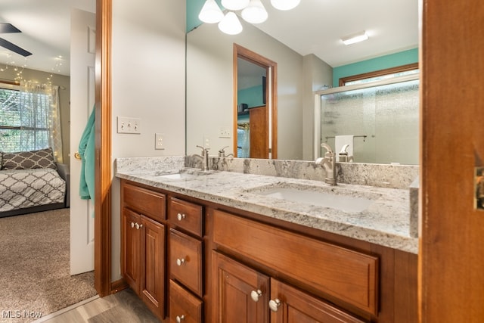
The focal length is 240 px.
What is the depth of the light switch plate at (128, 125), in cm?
165.2
